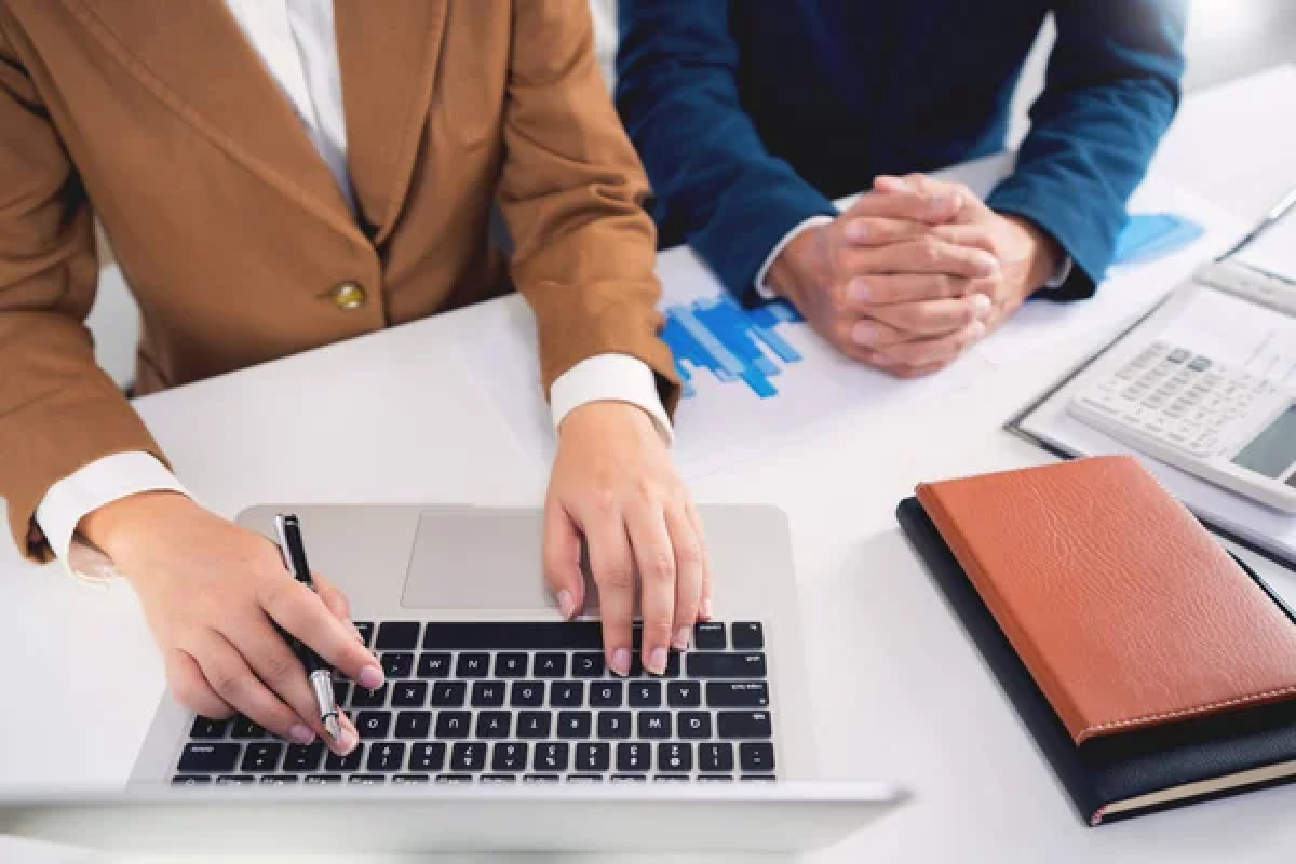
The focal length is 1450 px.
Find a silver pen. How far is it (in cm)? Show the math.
Location: (301, 649)
Edges: (284, 515), (333, 739)
Span in the image = √((333 − 284)² + (739 − 515)²) = 229 px
Physical span ≈ 10.7 cm
Depth = focal length × physical span / span in the image = 1450 × 10.7 / 229 = 67.8 cm
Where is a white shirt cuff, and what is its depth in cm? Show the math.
Location: (96, 497)
Edges: (46, 534), (154, 459)
Span in the image = √((154 − 46)² + (534 − 459)²) = 131 px
Physical span ≈ 6.8 cm
Depth = focal length × physical span / span in the image = 1450 × 6.8 / 131 = 75.3 cm
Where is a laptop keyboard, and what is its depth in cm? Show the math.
Location: (521, 713)
Edges: (184, 744), (767, 696)
Span in the image = √((767 − 184)² + (744 − 696)²) = 585 px
Physical span ≈ 26.6 cm
Depth = focal length × physical span / span in the image = 1450 × 26.6 / 585 = 65.9 cm
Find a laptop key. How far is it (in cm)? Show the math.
Location: (724, 666)
Edges: (687, 664), (763, 666)
Span in the image = √((763 − 687)² + (666 − 664)²) = 76 px
Physical span ≈ 3.6 cm
Depth = focal length × physical span / span in the image = 1450 × 3.6 / 76 = 68.7 cm
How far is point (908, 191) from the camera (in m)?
0.888
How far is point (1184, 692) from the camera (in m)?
0.628
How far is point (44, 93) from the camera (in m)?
0.786
